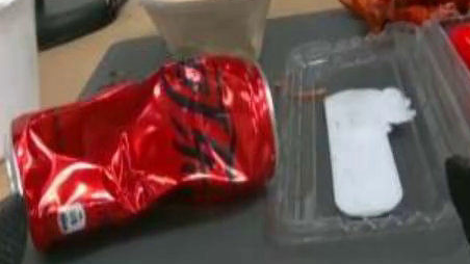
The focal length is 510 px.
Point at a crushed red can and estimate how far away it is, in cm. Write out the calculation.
Position in the image: (189, 131)
Opposite edges: (12, 181), (272, 110)
Apparent size = √((272 - 12)² + (181 - 110)²) = 270 px
Actual size ≈ 13.4 cm
Distance from the camera = focal length × actual size / apparent size = 510 × 13.4 / 270 = 25.3 cm
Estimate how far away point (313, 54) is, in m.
0.403
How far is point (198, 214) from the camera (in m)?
0.280
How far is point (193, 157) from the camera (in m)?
0.265
